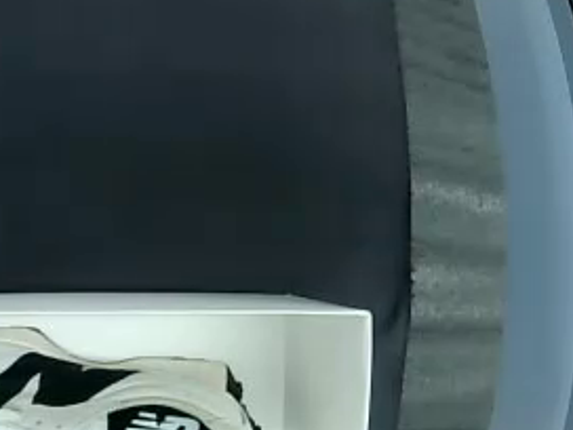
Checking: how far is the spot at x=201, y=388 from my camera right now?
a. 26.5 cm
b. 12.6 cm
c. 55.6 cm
a
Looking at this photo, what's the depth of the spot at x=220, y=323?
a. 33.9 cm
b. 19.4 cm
a
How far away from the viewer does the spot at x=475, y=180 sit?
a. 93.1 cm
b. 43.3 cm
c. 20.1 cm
b
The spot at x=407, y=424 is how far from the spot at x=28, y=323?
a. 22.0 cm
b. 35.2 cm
b
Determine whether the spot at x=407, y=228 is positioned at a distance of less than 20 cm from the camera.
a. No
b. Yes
a
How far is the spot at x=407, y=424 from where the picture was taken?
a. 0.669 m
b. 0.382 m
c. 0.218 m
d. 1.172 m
b
